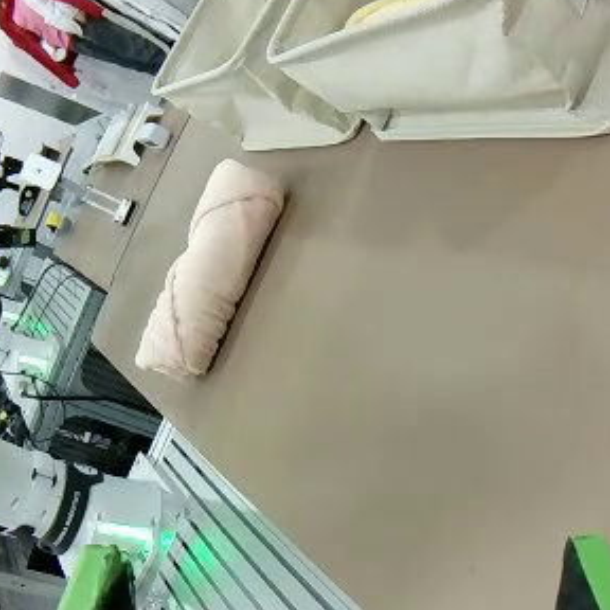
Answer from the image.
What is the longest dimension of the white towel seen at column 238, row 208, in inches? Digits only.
8
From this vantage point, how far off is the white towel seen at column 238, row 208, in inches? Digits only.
27
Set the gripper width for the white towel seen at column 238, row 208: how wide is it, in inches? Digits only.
3
